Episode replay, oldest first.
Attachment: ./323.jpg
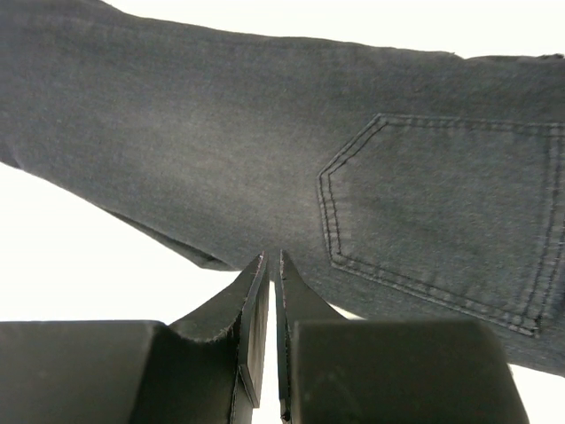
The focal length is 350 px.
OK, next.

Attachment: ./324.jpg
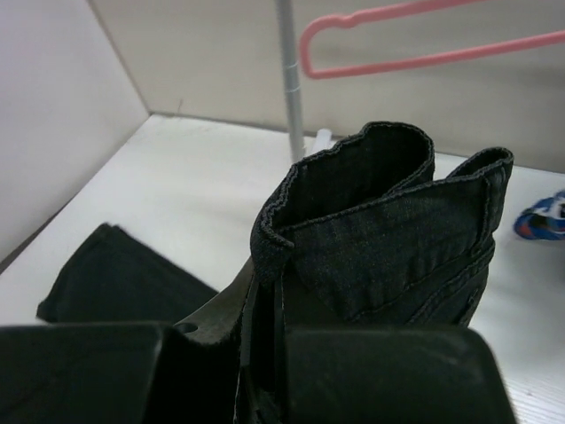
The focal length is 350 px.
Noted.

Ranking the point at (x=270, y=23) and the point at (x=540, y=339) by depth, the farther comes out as the point at (x=270, y=23).
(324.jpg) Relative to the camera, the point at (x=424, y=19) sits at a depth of 55 cm.
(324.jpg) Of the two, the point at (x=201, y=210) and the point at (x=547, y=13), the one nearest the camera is the point at (x=547, y=13).
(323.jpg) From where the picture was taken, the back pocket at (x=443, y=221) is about 22 cm away.
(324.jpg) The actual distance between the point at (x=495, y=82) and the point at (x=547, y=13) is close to 11 cm.
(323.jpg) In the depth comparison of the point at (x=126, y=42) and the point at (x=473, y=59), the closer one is the point at (x=473, y=59).
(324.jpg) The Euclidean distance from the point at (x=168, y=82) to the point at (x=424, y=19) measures 59 cm.
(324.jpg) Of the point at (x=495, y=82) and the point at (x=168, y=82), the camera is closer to the point at (x=495, y=82).
